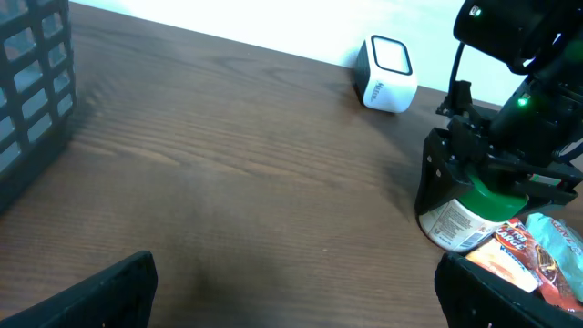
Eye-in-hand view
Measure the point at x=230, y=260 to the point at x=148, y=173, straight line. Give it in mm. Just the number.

120

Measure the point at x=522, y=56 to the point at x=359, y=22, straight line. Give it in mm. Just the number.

383

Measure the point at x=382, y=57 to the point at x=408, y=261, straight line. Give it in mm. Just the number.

344

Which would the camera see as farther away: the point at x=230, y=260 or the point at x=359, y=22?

point at x=359, y=22

